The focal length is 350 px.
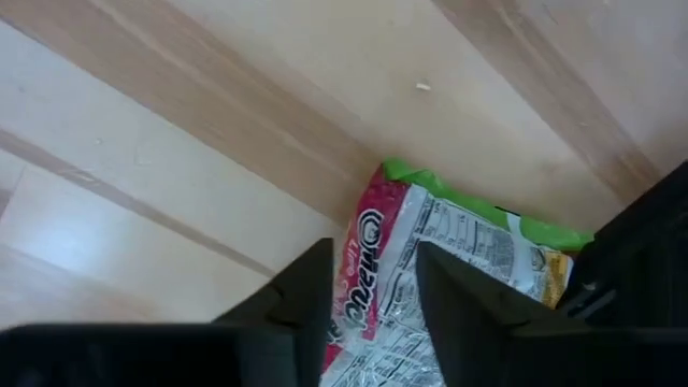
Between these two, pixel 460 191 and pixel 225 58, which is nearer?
pixel 225 58

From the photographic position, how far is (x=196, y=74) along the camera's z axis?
0.397ft

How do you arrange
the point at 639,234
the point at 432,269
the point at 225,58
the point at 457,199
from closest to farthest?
the point at 432,269 < the point at 225,58 < the point at 457,199 < the point at 639,234

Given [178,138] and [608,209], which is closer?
[178,138]

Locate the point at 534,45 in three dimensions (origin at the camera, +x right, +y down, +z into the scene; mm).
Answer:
(71, -56, 130)

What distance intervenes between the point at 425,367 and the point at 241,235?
3.84 inches

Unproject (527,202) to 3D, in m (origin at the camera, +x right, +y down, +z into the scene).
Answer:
(0.087, 0.003, 0.166)

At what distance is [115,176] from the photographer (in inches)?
5.33

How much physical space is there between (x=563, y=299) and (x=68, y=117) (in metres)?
0.233

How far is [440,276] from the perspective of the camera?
82 millimetres

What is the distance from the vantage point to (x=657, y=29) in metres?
0.133

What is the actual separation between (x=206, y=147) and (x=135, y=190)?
35 millimetres

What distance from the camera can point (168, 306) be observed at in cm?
17.1

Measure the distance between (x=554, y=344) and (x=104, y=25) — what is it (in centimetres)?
14.3

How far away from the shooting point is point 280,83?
0.126 m

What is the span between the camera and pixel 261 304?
65 millimetres

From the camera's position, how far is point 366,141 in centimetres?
14.1

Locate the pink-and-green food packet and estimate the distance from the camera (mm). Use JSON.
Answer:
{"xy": [401, 266], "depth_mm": 129}
